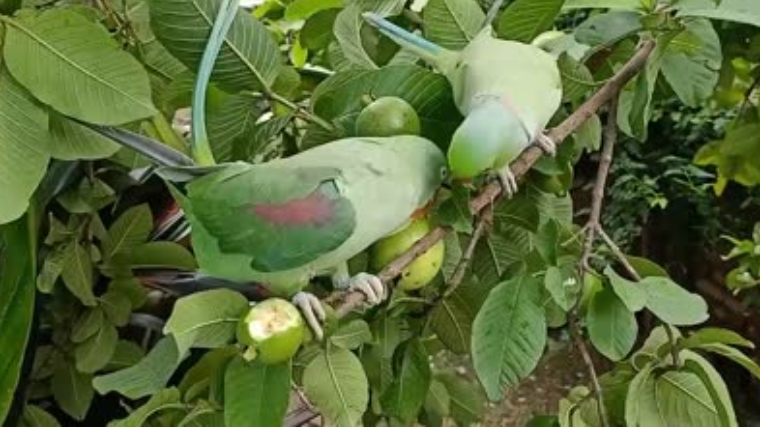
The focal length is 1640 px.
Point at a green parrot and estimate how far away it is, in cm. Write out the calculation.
Location: (310, 213)
Endpoints: (194, 250), (445, 172)
Size in pixels = √((445 - 194)² + (250 - 172)²) = 263 px
True size ≈ 19.7 cm
Distance = focal length × true size / size in pixels = 1640 × 19.7 / 263 = 122.8 cm
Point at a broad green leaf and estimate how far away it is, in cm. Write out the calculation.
Location: (76, 68)
Endpoints: (6, 24), (153, 113)
Size in pixels = √((153 - 6)² + (113 - 24)²) = 172 px
True size ≈ 13.9 cm
Distance = focal length × true size / size in pixels = 1640 × 13.9 / 172 = 132.5 cm
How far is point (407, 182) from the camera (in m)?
1.27
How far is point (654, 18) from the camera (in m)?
1.46
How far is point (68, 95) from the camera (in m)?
1.32
